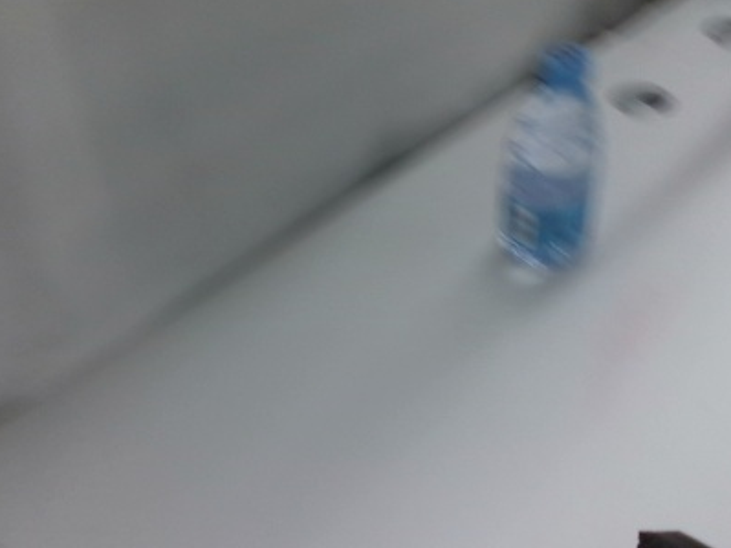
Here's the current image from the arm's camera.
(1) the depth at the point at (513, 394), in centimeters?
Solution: 53.1 centimeters.
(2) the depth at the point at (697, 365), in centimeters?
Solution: 53.0 centimeters.
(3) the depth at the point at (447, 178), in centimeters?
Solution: 68.4 centimeters.
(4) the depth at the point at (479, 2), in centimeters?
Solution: 70.6 centimeters.
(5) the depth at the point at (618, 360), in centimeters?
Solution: 53.9 centimeters.
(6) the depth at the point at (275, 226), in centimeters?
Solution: 64.0 centimeters.
